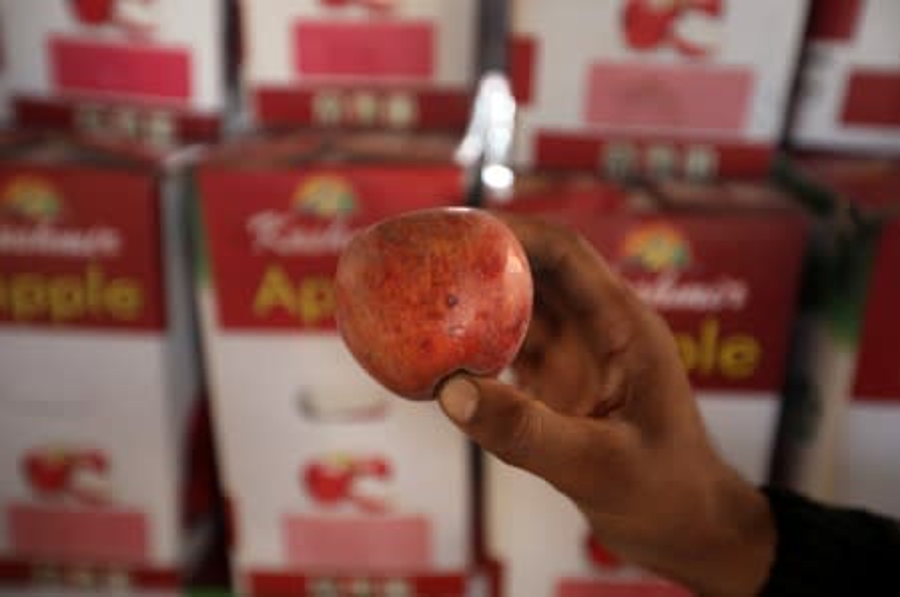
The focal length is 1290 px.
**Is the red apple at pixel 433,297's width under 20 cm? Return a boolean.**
True

